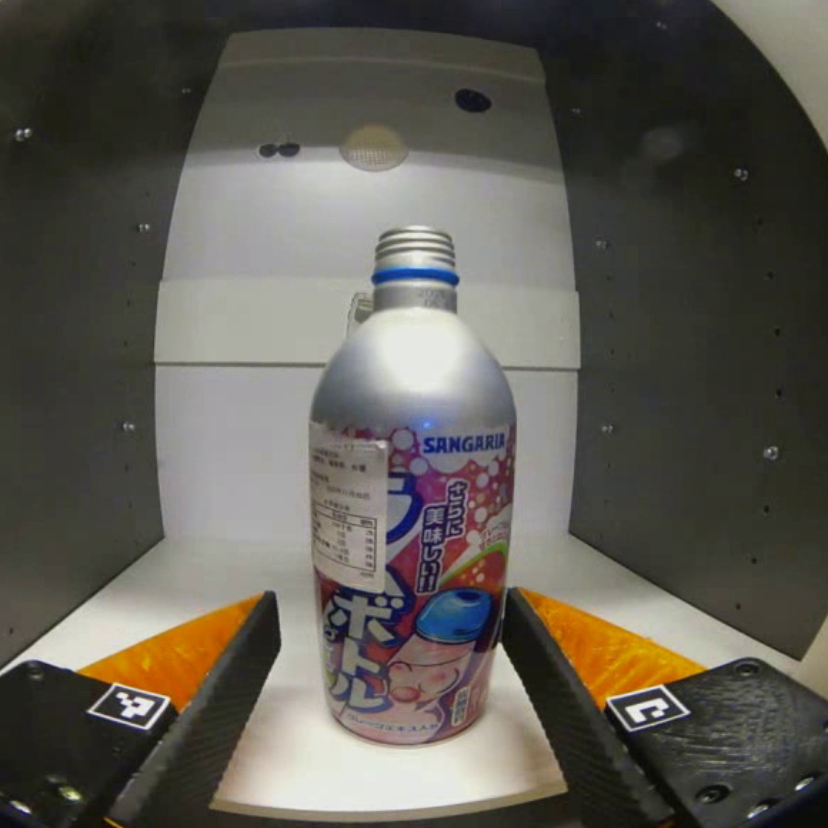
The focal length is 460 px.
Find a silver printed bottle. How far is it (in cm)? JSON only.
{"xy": [413, 417], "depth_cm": 10.5}
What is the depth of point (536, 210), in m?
0.360
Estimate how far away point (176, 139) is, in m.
0.287
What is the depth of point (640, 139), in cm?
23.6
